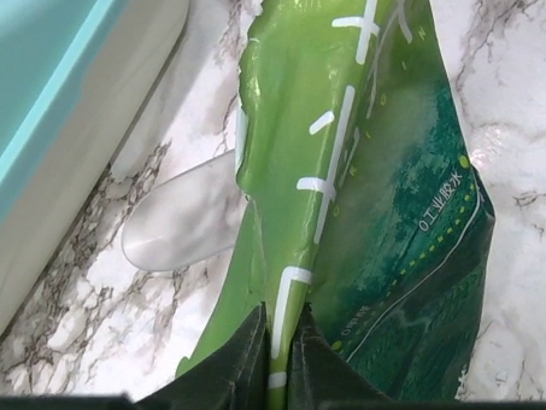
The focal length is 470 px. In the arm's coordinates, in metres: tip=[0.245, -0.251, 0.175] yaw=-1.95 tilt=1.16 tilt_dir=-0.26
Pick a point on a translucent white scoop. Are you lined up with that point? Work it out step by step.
Translucent white scoop: pixel (185, 222)
Going straight down, the gripper lands at: (365, 356)
Offset right in the picture: about -0.130 m
Offset up in the picture: about 0.101 m
Picture right, in the arm's axes = (cos(yaw), sin(yaw)) = (cos(-1.95), sin(-1.95)) = (-0.370, -0.929)
Picture up, in the arm's axes = (-sin(yaw), cos(yaw)) = (0.929, -0.370)
Move = offset right * picture right + offset up * picture up = -0.130 * (-0.370, -0.929) + 0.101 * (0.929, -0.370) = (0.142, 0.083) m
New position = tip + move = (0.245, -0.251) + (0.142, 0.083) = (0.387, -0.168) m
Length of the move = sqrt(0.142^2 + 0.083^2) = 0.164 m
Lined up (within 0.02 m)? 0.164 >= 0.02, so no
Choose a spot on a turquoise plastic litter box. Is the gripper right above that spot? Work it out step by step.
Turquoise plastic litter box: pixel (37, 59)
Going straight down, the gripper lands at: (365, 356)
Offset right in the picture: about -0.172 m
Offset up in the picture: about 0.173 m
Picture right, in the arm's axes = (cos(yaw), sin(yaw)) = (cos(-1.95), sin(-1.95)) = (-0.370, -0.929)
Picture up, in the arm's axes = (-sin(yaw), cos(yaw)) = (0.929, -0.370)
Move = offset right * picture right + offset up * picture up = -0.172 * (-0.370, -0.929) + 0.173 * (0.929, -0.370) = (0.224, 0.096) m
New position = tip + move = (0.245, -0.251) + (0.224, 0.096) = (0.469, -0.155) m
Length of the move = sqrt(0.224^2 + 0.096^2) = 0.244 m
Lined up (within 0.02 m)? 0.244 >= 0.02, so no
